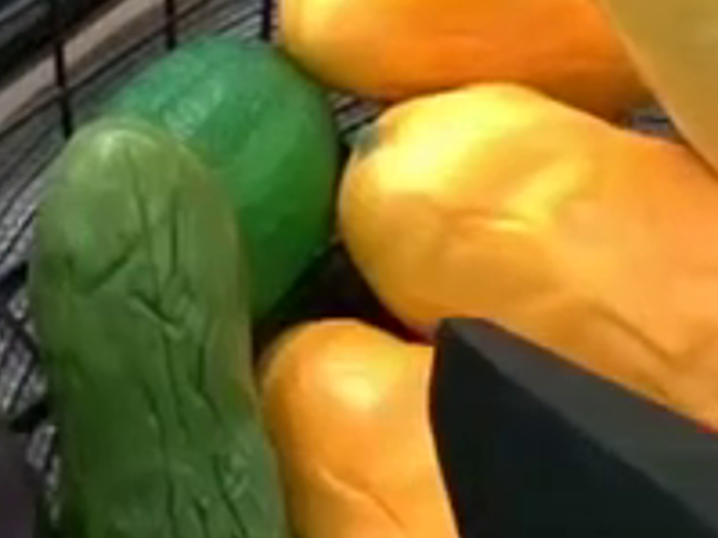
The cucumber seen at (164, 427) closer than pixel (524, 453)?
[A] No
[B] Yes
[A] No
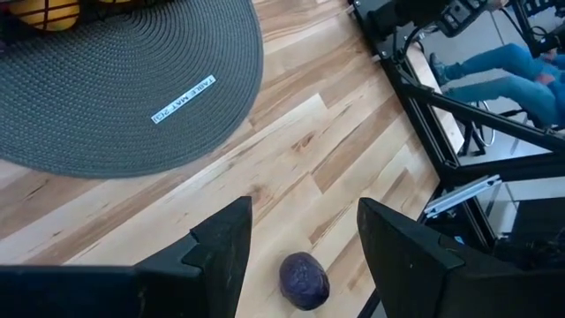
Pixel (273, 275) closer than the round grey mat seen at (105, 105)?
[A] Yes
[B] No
[B] No
